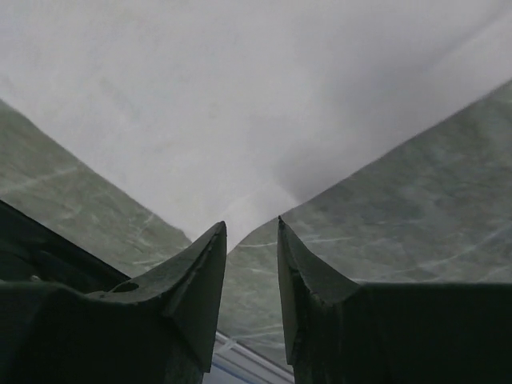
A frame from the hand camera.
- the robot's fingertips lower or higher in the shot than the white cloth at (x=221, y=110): lower
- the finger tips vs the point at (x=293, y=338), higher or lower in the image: higher
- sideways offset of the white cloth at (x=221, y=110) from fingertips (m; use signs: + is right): -0.017
